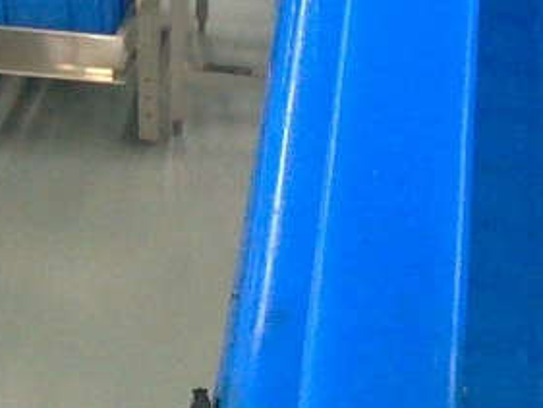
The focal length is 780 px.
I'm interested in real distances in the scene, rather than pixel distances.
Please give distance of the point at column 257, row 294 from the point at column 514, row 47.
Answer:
237 millimeters.
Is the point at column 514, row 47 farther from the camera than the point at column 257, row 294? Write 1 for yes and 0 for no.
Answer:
1
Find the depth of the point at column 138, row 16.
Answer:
1525 millimeters.
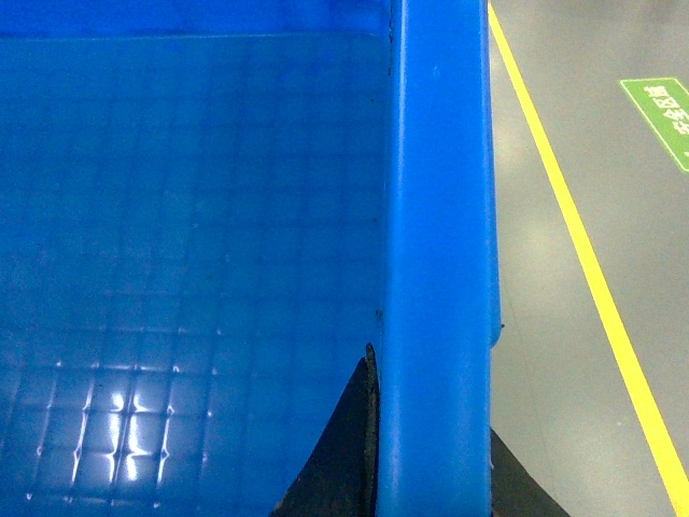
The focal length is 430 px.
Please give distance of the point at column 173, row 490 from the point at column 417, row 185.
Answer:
211 millimeters.
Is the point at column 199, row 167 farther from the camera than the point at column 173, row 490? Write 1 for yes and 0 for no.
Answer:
1
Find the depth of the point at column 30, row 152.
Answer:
265 millimeters.
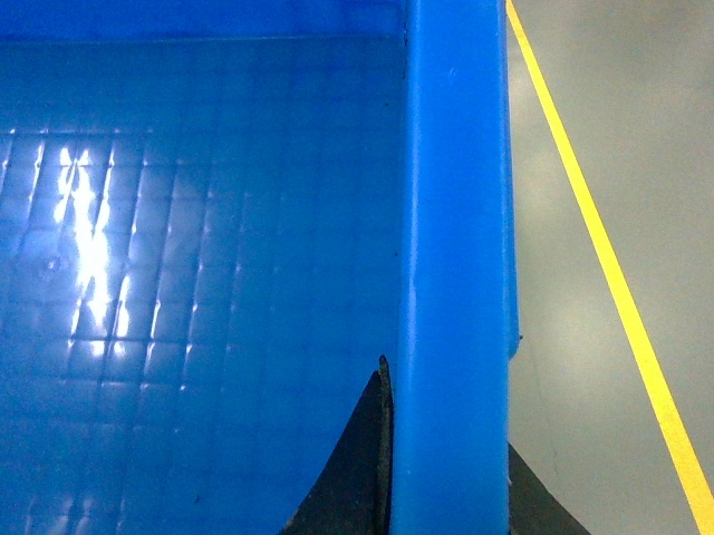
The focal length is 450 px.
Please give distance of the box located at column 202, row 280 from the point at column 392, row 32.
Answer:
180 millimeters.
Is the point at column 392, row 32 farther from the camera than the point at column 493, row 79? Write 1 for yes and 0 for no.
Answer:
1
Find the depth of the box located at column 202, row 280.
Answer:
241 millimeters.
